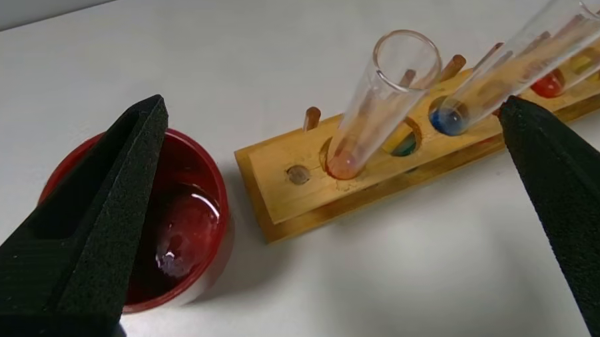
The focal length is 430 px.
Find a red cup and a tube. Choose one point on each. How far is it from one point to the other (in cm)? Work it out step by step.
Red cup: pixel (188, 157), depth ≈ 21.8 cm
Tube: pixel (591, 5), depth ≈ 12.4 cm
Difference across the image ≈ 15.0 cm
Depth difference = 21.8 − 12.4 = 9.4 cm
Total distance = √(difference across the image² + depth difference²) = √(15.0² + 9.4²) = 17.7 cm
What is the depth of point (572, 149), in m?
0.095
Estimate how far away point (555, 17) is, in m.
0.130
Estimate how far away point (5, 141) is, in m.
0.292
